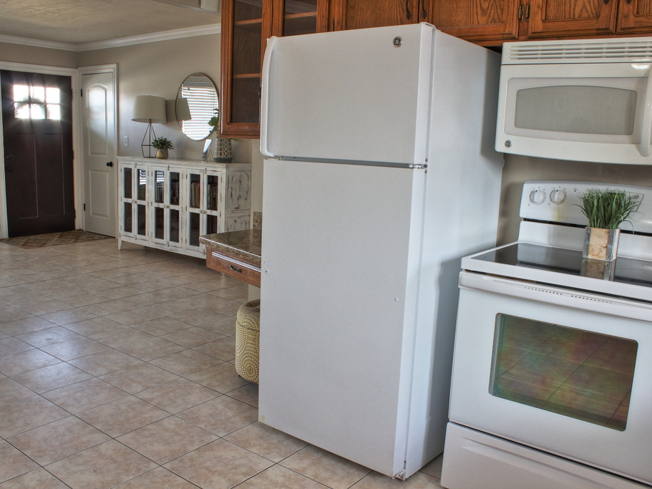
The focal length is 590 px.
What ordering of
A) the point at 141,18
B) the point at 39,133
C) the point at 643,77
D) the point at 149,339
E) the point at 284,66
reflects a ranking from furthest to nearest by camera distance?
the point at 39,133
the point at 141,18
the point at 149,339
the point at 284,66
the point at 643,77

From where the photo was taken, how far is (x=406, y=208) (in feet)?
6.47

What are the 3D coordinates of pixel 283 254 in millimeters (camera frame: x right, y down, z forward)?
(-169, 39, 2338)

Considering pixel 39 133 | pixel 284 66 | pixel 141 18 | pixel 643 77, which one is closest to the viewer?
pixel 643 77

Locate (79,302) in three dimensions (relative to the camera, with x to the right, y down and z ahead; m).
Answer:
(-1.83, 0.43, 4.43)

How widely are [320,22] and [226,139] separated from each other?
3008 mm

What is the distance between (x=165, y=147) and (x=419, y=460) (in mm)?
4650

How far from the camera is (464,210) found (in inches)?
88.0

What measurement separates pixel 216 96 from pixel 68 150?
2665mm

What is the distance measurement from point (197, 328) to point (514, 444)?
2.45 meters

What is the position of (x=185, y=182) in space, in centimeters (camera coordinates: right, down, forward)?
(-131, -58, 555)

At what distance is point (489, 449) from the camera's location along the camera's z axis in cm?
204

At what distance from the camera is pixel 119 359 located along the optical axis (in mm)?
3331

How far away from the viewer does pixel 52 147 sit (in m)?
7.11

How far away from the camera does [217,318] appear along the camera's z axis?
13.6 feet

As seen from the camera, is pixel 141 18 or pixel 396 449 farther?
pixel 141 18

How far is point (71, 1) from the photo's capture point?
471 cm

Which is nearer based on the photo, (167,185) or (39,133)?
(167,185)

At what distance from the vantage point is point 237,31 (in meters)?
2.89

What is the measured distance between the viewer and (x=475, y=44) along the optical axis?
2185mm

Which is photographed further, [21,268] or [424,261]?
[21,268]

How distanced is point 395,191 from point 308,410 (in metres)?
0.95

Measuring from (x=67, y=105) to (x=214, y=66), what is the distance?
2.58 m
